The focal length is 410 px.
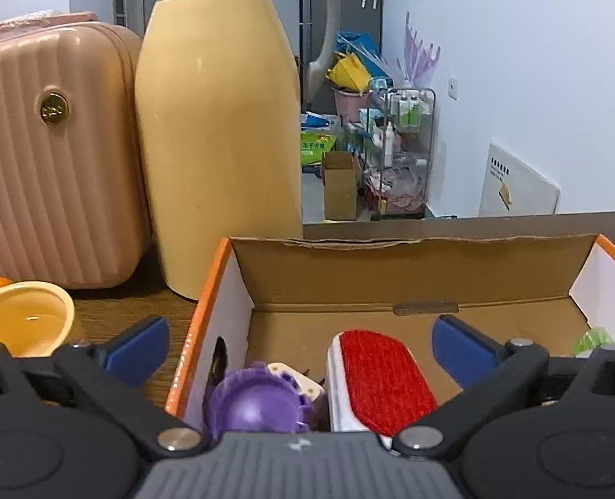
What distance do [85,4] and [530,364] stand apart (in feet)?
9.72

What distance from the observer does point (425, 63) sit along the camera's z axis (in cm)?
186.1

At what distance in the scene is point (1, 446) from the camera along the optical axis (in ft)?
0.16

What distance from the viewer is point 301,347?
0.31 meters

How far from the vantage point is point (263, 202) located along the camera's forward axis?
330 millimetres

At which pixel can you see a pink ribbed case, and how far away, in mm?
(5, 158), 264 mm

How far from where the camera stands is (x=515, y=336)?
1.005ft

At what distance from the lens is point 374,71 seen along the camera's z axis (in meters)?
2.19

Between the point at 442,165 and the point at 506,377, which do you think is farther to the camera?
the point at 442,165

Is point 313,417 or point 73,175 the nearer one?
point 313,417

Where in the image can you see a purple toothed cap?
(257, 404)

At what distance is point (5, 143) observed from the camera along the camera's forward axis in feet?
0.84

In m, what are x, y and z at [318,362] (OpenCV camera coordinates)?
(0.008, 0.082, 0.294)

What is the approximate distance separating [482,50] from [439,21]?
451 millimetres

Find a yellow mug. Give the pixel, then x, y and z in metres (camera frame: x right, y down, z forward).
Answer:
[10,335], at (-0.207, 0.065, 0.232)

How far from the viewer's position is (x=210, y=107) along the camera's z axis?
0.28 meters

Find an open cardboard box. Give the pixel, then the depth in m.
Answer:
(414, 271), 0.325 m

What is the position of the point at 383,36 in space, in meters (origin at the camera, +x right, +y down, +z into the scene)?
(0.523, -1.426, 2.500)

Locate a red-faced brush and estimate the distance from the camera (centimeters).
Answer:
[378, 382], 20.8 centimeters

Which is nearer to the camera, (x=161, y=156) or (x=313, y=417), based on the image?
(x=313, y=417)

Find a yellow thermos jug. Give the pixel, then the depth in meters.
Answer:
(221, 114), 0.282 meters

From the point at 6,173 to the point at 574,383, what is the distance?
37.3 cm

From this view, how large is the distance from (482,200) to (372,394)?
1400mm
